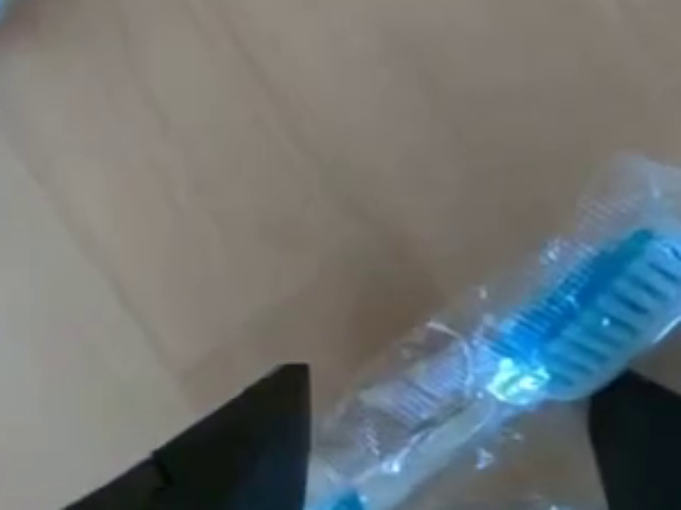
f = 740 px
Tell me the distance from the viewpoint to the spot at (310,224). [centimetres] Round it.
~11 centimetres
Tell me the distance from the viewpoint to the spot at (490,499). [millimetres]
~110 millimetres
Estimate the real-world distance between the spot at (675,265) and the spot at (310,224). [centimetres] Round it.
~5 centimetres
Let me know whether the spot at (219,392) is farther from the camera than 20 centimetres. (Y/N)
N
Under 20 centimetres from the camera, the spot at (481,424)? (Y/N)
Y
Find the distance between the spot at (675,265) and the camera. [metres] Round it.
~0.09 metres
